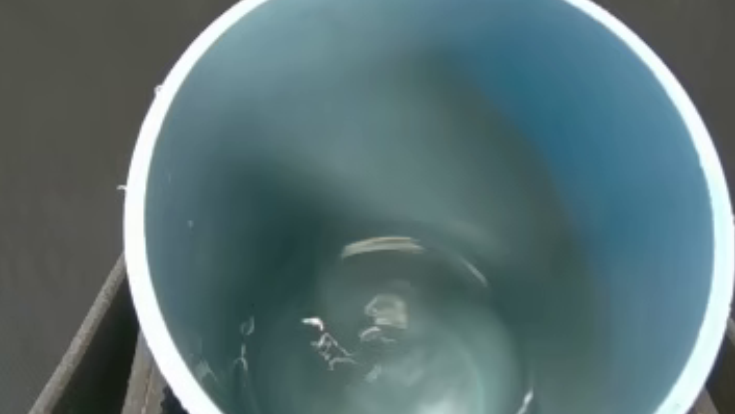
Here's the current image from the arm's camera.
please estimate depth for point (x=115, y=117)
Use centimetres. 27.5
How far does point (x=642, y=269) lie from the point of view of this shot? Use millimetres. 99
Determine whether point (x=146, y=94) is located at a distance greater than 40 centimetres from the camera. No.
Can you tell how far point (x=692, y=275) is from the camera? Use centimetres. 8.5
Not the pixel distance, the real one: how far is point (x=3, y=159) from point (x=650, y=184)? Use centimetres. 25.5
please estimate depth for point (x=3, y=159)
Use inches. 10.5
